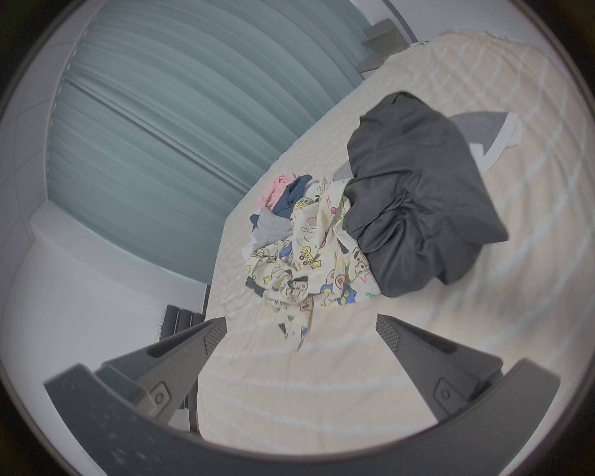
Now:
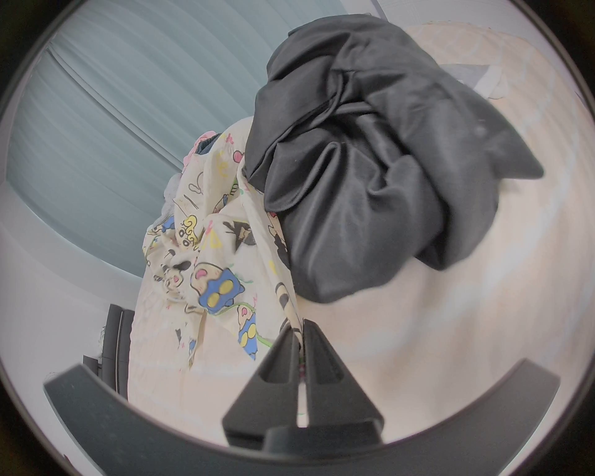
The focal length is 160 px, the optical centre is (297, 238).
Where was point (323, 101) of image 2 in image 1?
[393, 198]
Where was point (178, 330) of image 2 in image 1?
[281, 324]
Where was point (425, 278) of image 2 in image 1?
[440, 287]
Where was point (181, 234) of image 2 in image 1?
[302, 258]
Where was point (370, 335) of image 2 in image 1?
[415, 312]
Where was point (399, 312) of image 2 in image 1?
[428, 301]
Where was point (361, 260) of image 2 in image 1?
[411, 279]
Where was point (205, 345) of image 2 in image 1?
[313, 329]
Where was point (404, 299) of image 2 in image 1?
[430, 295]
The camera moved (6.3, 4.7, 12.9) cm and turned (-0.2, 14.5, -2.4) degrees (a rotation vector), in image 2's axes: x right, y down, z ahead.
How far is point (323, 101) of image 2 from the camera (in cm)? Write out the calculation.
Match in image 1: (393, 198)
Lens distortion: too large to triangulate
Estimated depth ≈ 9.0 cm
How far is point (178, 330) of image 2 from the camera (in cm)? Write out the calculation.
Match in image 1: (281, 324)
Lens distortion: too large to triangulate
Estimated depth ≈ 20.4 cm
